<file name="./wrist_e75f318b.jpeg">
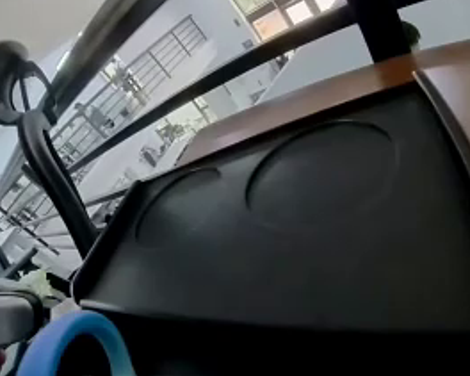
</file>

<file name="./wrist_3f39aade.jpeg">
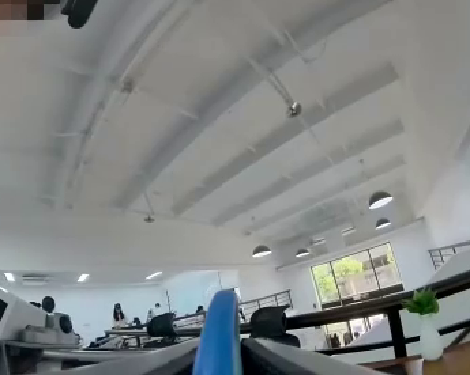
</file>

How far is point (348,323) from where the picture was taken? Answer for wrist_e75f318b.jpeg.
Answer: Approximately 0.3 ft.
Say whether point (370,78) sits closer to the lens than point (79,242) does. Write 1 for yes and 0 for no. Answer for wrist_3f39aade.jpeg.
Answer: 1
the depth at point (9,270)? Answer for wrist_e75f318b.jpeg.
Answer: It's about 2.4 ft away.
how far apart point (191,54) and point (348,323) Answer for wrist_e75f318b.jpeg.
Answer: About 23.7 ft apart.
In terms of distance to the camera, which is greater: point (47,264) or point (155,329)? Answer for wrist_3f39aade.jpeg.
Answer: I think point (47,264).
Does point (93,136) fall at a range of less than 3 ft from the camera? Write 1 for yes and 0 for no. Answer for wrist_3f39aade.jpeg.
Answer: 0
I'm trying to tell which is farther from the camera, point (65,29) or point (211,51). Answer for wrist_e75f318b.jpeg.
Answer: Point (211,51).
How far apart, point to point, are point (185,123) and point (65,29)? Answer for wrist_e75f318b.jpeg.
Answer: Estimated: 12.1 ft.
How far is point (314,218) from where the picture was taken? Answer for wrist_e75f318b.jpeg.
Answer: Around 0.4 ft.
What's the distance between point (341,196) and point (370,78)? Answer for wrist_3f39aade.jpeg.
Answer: It's about 11.3 ft.
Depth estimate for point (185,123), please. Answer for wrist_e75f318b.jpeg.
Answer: Maybe 23.4 ft.
